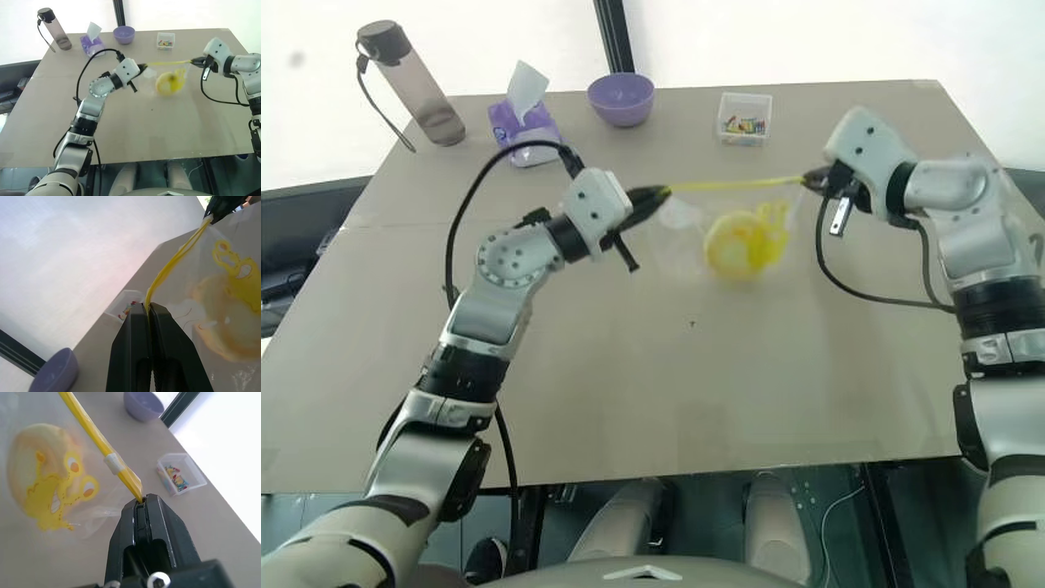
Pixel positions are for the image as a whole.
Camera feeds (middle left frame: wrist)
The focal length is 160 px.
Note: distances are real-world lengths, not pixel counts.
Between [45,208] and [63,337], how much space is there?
1.973 feet

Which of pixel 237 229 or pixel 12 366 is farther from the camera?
pixel 12 366

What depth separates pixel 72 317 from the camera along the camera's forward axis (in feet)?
2.583

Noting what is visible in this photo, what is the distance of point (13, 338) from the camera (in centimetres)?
66.8

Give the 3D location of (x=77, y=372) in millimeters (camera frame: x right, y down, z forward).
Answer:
(-148, 217, 448)

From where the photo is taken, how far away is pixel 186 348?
62mm

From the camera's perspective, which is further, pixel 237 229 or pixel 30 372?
pixel 30 372

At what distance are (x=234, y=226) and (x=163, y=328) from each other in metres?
0.557

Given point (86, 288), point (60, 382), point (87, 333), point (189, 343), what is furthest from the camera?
point (86, 288)

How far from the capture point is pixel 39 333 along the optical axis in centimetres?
72.2

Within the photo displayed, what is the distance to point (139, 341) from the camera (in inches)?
2.55

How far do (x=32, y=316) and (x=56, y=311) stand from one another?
0.333 ft

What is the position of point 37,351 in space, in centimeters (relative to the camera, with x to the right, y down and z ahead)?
(-42.0, 25.5, 72.1)

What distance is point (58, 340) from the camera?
2.490 ft

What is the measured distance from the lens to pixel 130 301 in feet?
1.723

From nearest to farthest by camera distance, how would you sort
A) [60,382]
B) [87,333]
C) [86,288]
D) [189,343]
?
[189,343], [60,382], [87,333], [86,288]

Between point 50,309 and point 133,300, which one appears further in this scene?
point 50,309

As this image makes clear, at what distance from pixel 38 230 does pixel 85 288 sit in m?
0.330

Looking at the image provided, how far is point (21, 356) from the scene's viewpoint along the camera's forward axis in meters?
0.670

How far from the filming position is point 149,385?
0.204 ft

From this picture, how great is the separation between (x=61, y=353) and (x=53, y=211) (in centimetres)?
63.0

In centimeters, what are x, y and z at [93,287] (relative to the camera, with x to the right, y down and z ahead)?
(-19.2, -3.8, 84.3)

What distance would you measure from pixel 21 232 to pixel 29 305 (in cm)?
31.4
